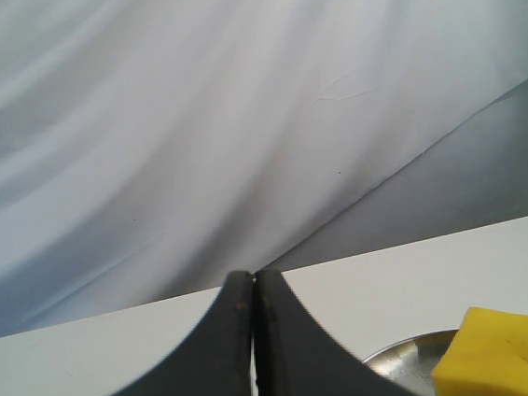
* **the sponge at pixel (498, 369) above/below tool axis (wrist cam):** Down by 6.9 cm.
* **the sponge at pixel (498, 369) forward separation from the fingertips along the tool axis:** 6.3 cm.
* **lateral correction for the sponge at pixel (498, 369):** Right by 10.8 cm.
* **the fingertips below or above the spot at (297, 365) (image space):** Above.
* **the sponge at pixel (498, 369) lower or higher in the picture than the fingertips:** Lower.
